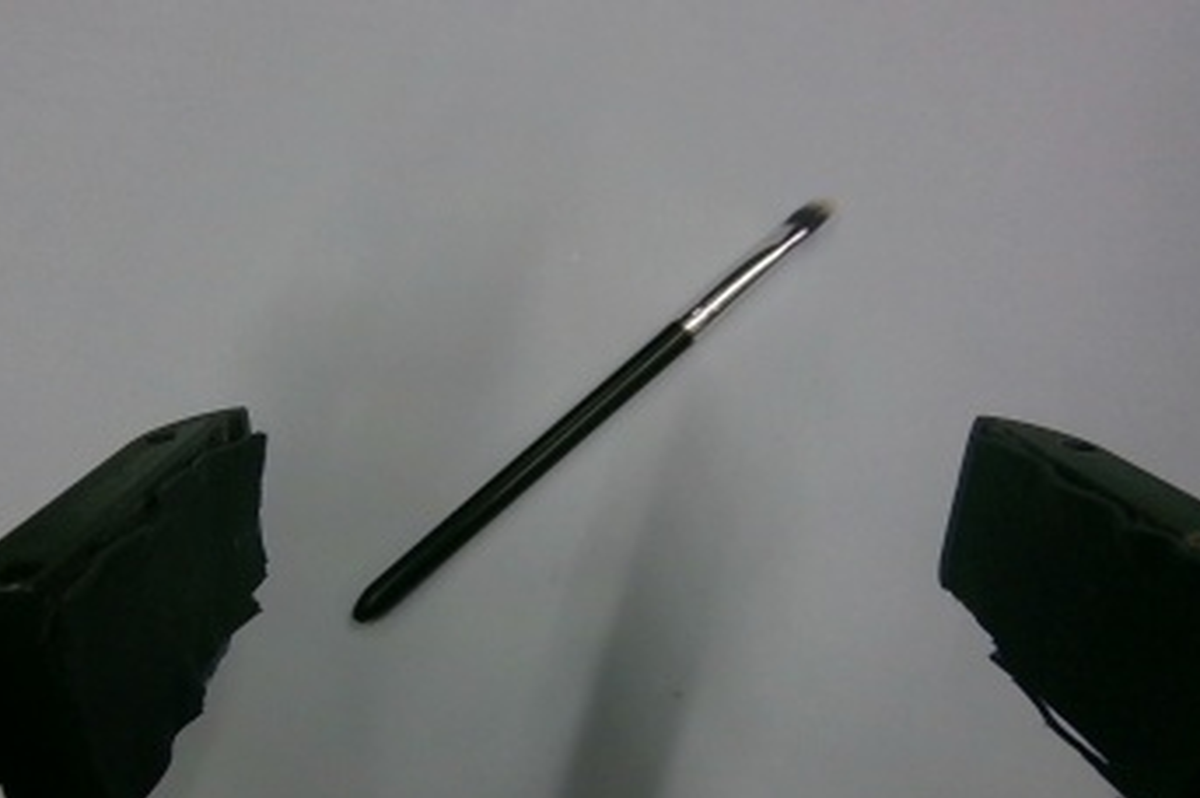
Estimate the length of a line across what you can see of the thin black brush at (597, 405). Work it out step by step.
Physical size ≈ 15.8 cm
Opposite edges: (356, 619), (825, 204)
Apparent size = √((825 − 356)² + (619 − 204)²) = 626 px
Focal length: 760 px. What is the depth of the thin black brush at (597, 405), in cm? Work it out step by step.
Distance from the camera = focal length × physical size ÷ apparent size = 760 × 15.8 ÷ 626 = 19.2 cm
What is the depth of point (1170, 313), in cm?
18.4
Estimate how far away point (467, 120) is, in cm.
21.8
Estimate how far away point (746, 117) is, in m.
0.21
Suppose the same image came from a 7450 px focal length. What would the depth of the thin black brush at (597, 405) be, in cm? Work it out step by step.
Distance from the camera = focal length × physical size ÷ apparent size = 7450 × 15.8 ÷ 626 = 188.0 cm
